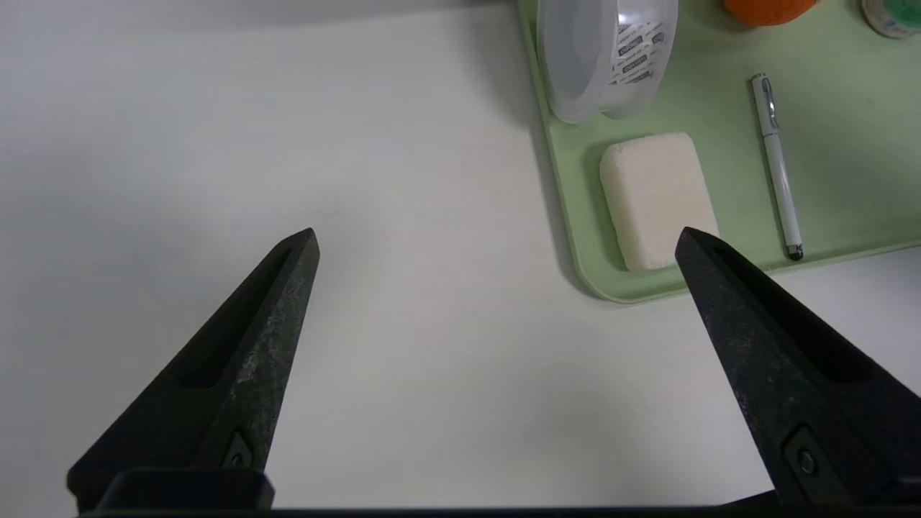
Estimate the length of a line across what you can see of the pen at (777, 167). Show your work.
Actual span ≈ 13.9 cm
Endpoints: (759, 73), (796, 259)
Apparent span = √((796 − 759)² + (259 − 73)²) = 190 px
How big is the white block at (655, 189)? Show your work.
Actual span ≈ 7.9 cm
Endpoints: (641, 138), (674, 257)
Apparent span = √((674 − 641)² + (257 − 138)²) = 123 px
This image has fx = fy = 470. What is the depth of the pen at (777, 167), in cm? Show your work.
Depth = focal length × actual span ÷ apparent span = 470 × 13.9 ÷ 190 = 34.4 cm
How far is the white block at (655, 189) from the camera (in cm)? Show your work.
Depth = focal length × actual span ÷ apparent span = 470 × 7.9 ÷ 123 = 30.2 cm
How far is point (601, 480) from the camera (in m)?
0.30
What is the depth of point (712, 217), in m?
0.30
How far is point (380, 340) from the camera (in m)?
0.29
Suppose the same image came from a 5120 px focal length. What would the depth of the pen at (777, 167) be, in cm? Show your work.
Depth = focal length × actual span ÷ apparent span = 5120 × 13.9 ÷ 190 = 374.6 cm
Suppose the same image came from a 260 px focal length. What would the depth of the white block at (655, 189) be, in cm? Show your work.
Depth = focal length × actual span ÷ apparent span = 260 × 7.9 ÷ 123 = 16.7 cm
